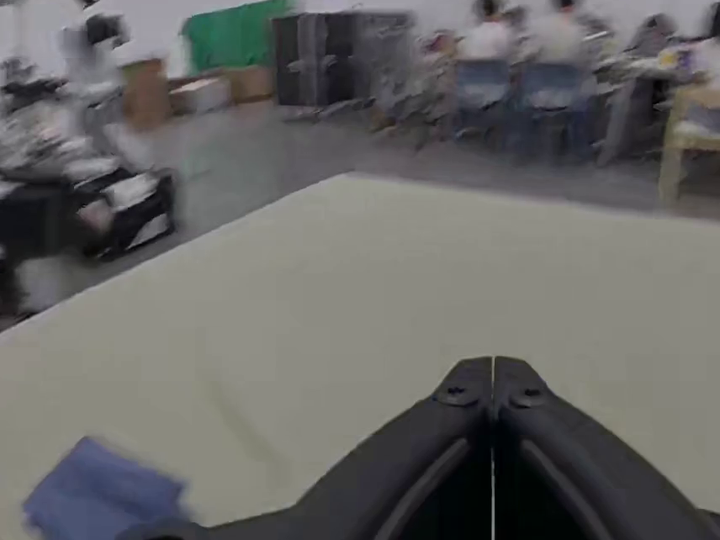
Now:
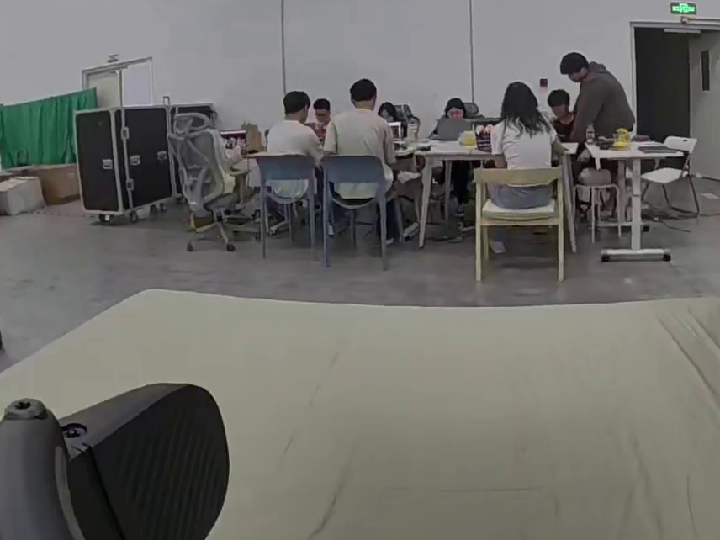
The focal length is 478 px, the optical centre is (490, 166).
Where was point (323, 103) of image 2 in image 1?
[518, 11]
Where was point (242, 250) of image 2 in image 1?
[429, 151]
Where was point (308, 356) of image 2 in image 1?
[509, 244]
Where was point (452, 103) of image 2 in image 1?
[652, 20]
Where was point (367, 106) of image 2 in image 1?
[569, 13]
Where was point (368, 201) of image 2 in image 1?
[561, 110]
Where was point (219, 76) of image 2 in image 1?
out of view
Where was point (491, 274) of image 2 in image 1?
[678, 197]
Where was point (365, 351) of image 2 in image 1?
[569, 246]
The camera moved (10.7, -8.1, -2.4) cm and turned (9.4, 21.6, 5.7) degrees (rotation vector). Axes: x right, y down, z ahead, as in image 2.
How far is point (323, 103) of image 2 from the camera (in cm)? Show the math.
Match in image 1: (518, 11)
Lens distortion: too large to triangulate
Depth by eye ≈ 525.2 cm
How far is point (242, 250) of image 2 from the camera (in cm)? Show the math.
Match in image 1: (429, 151)
Lens distortion: too large to triangulate
Depth by eye ≈ 358.5 cm
